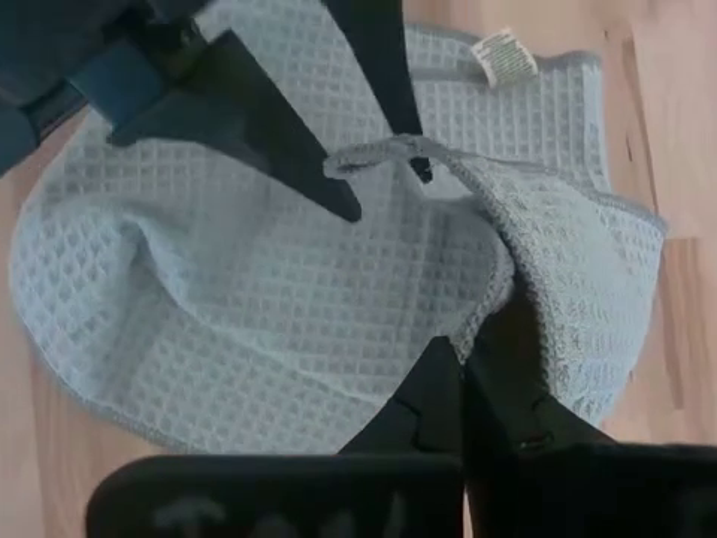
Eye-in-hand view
In this image, the depth of pixel (x=613, y=150) is roughly 247 mm.
Pixel (x=613, y=150) and pixel (x=160, y=76) sit about 222 mm from each other.
The distance from the camera to pixel (x=162, y=211) is 206 mm.
The distance from pixel (x=99, y=206) to pixel (x=245, y=206) is 56 mm.
Between pixel (x=99, y=206) and pixel (x=72, y=99), the object deeper in the scene is pixel (x=99, y=206).
Pixel (x=160, y=76) sits 129 mm from the camera.
The distance between the lens and pixel (x=245, y=206) is 221 mm.
